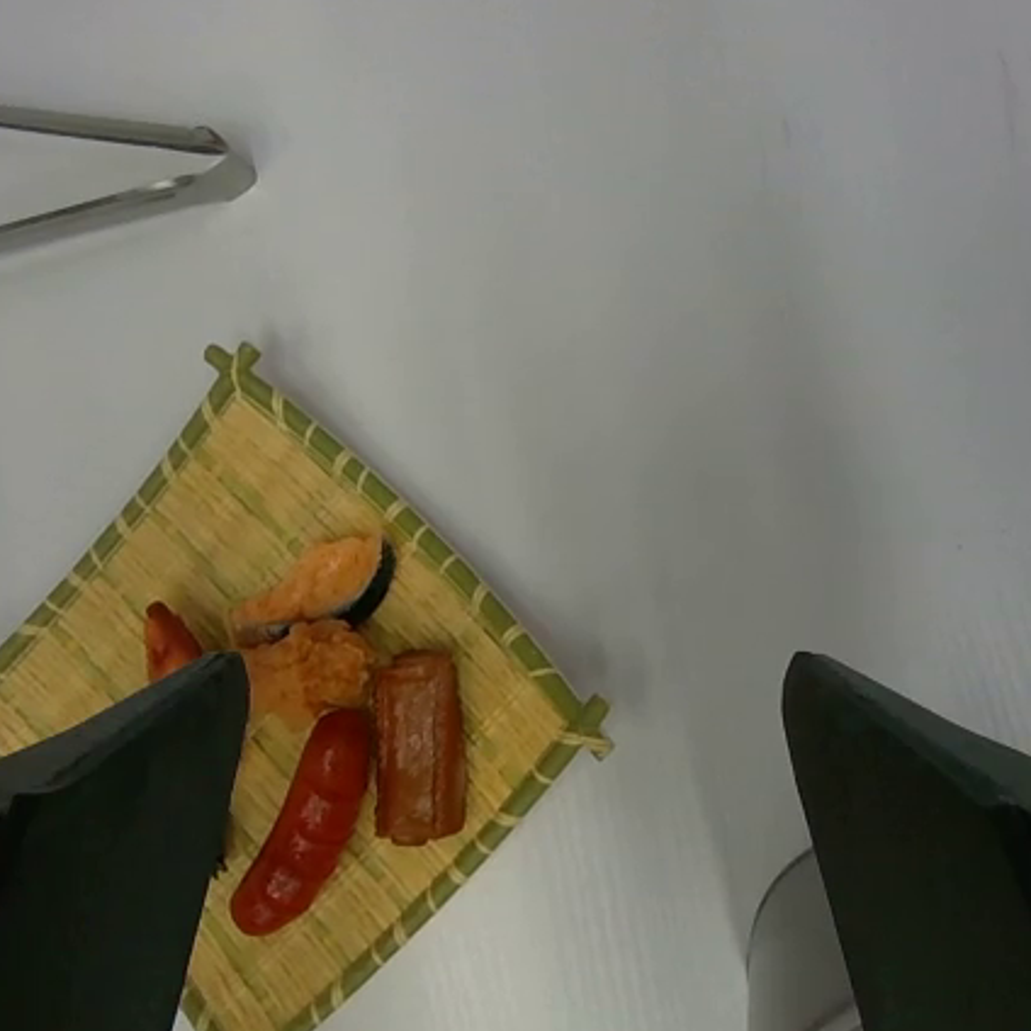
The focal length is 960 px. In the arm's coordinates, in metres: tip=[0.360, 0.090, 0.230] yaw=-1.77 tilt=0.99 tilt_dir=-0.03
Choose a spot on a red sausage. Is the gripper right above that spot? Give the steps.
Red sausage: at (164, 645)
Where the gripper would land: (666, 657)
Offset right in the picture ≈ -0.192 m
Offset up in the picture ≈ 0.007 m
Picture right, in the arm's axes = (cos(yaw), sin(yaw)) = (cos(-1.77), sin(-1.77)) = (-0.198, -0.980)
Picture up, in the arm's axes = (-sin(yaw), cos(yaw)) = (0.980, -0.198)
Move = offset right × picture right + offset up × picture up = -0.192 × (-0.198, -0.980) + 0.007 × (0.980, -0.198) = (0.045, 0.187) m
Goal = tip + move = (0.360, 0.090) + (0.045, 0.187) = (0.405, 0.277) m
Distance to move = √(0.045² + 0.187²) = 0.192 m
Lined up (within 0.02 m)? 0.192 ≥ 0.02, so no
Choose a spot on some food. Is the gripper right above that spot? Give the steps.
Food: at (419, 713)
Where the gripper would land: (666, 657)
Offset right in the picture ≈ -0.090 m
Offset up in the picture ≈ -0.019 m
Picture right, in the arm's axes = (cos(yaw), sin(yaw)) = (cos(-1.77), sin(-1.77)) = (-0.198, -0.980)
Picture up, in the arm's axes = (-sin(yaw), cos(yaw)) = (0.980, -0.198)
Move = offset right × picture right + offset up × picture up = -0.090 × (-0.198, -0.980) + (-0.019) × (0.980, -0.198) = (-0.001, 0.092) m
Goal = tip + move = (0.360, 0.090) + (-0.001, 0.092) = (0.359, 0.182) m
Distance to move = √((-0.001)² + 0.092²) = 0.092 m
Lined up (within 0.02 m)? 0.092 ≥ 0.02, so no
